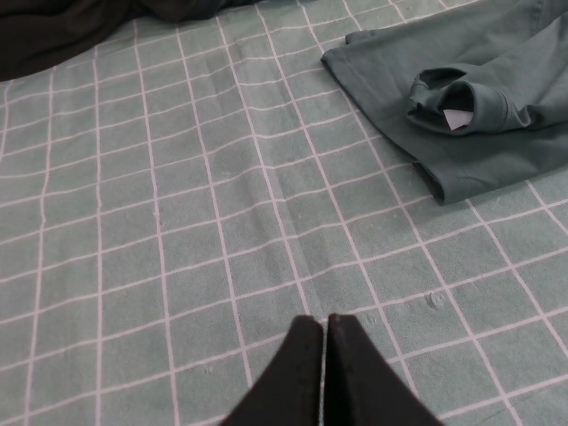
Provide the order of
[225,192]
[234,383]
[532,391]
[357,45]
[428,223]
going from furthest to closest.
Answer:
[357,45], [225,192], [428,223], [234,383], [532,391]

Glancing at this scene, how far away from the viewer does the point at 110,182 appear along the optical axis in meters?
0.48

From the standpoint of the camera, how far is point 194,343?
1.193 feet

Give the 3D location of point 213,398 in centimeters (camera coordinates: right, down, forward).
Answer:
(-4.4, 11.6, 33.7)

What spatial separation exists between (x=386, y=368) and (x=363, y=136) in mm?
390

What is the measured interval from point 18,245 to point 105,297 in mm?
104

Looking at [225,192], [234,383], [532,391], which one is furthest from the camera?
[225,192]

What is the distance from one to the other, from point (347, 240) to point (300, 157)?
0.335 feet

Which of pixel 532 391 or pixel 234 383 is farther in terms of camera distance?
pixel 234 383

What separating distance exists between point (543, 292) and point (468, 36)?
0.959 ft

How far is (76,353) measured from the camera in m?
0.38

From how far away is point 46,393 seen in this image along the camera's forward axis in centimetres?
36.0

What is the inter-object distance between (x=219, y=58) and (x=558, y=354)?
1.422 ft

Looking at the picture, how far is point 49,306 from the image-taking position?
40.6 cm

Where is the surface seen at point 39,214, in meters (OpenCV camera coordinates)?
(-0.208, 0.001, 0.471)

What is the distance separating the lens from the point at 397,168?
1.423 feet

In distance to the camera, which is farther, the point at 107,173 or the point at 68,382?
the point at 107,173

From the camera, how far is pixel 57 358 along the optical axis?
0.38m

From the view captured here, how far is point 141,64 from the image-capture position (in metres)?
0.60

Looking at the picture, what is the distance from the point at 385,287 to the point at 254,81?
27.3 cm

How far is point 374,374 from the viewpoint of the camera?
87 millimetres

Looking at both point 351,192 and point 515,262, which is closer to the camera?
point 515,262

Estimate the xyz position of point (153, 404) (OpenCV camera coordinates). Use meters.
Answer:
(-0.082, 0.121, 0.342)
